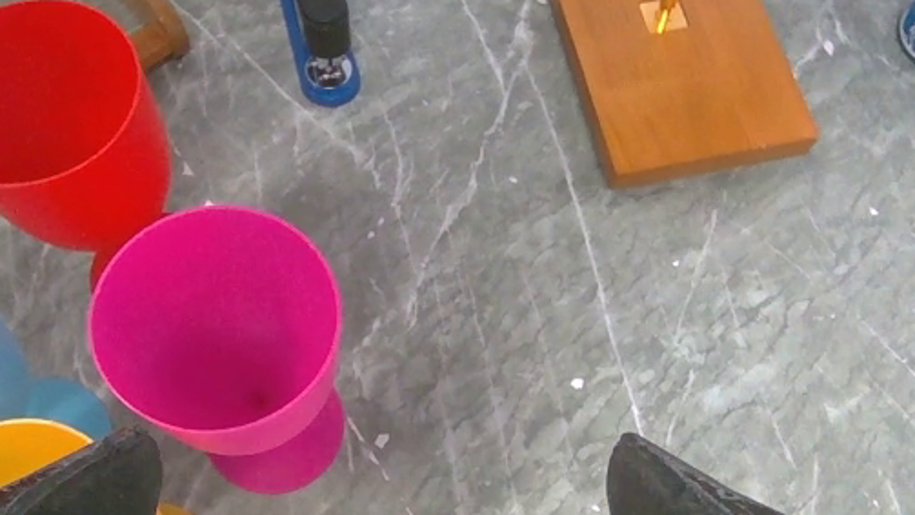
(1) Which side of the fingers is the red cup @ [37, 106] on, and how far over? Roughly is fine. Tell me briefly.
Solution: My estimate is 16 cm left.
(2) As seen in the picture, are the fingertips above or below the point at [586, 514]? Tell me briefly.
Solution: The fingertips appear above the point at [586, 514] in the picture.
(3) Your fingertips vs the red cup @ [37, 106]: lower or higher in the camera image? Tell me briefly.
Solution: The fingertips are lower in the camera image.
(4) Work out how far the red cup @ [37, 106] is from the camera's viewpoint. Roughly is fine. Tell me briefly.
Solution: Estimated at 34 cm.
